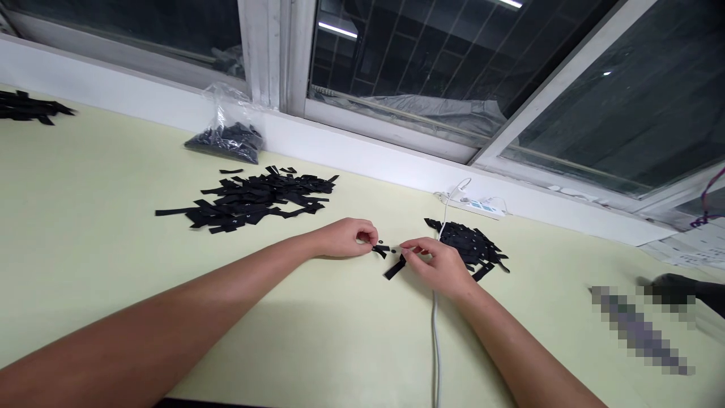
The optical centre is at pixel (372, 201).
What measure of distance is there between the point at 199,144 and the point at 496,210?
3.030ft

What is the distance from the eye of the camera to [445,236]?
1.442 ft

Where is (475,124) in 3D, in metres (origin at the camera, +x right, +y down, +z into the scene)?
(0.431, -0.429, 0.757)

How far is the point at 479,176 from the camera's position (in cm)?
66.1

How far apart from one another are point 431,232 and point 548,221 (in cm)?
64.3

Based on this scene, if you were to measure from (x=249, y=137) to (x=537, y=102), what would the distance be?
0.794 metres

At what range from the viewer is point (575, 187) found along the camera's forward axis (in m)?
0.712

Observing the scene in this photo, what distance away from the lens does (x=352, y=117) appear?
613 millimetres

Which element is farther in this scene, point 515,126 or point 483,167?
point 483,167

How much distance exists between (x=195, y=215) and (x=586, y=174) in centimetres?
117.0

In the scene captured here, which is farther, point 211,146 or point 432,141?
point 432,141

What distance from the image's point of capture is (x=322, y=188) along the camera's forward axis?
18.64 inches

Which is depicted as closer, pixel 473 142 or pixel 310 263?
pixel 310 263

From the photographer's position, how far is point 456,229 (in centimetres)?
46.3

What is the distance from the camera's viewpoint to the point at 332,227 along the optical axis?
295mm

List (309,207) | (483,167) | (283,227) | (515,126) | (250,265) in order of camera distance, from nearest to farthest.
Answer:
1. (250,265)
2. (283,227)
3. (309,207)
4. (515,126)
5. (483,167)

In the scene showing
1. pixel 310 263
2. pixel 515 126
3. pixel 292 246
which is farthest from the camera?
pixel 515 126

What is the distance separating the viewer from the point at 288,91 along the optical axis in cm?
56.1

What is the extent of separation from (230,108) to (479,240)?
0.801 metres

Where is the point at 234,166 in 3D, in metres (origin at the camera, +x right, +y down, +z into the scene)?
(-0.351, -0.120, 0.460)

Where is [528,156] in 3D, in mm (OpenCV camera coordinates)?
(760, -298, 887)

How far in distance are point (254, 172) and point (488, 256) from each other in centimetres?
64.0

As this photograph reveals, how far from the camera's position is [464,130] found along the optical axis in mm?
765
